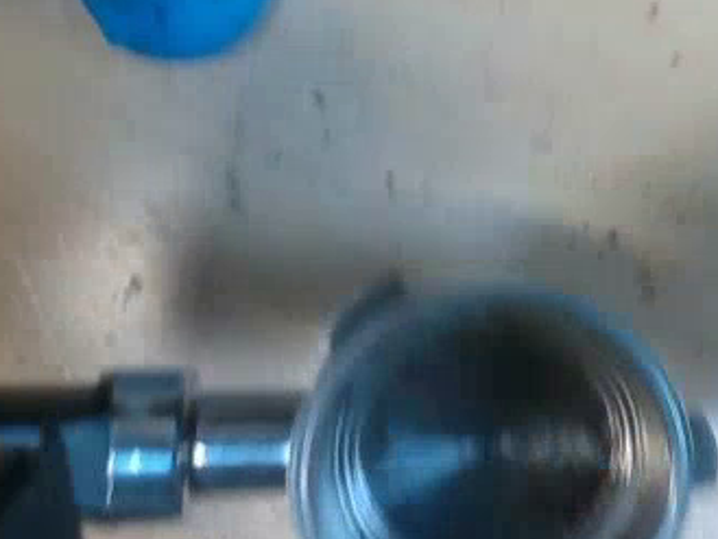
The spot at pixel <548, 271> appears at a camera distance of 29cm.
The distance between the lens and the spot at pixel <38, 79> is 34cm.
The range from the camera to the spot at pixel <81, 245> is 34cm.
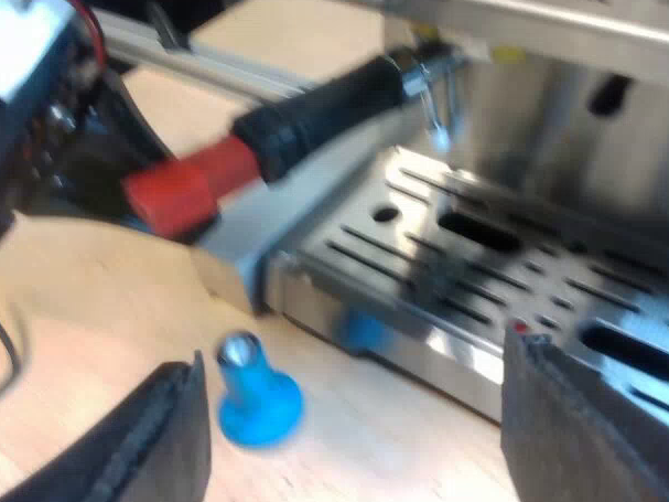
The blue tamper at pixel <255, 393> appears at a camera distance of 36cm.
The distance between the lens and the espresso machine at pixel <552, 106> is 36cm.
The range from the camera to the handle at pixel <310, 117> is 33cm.
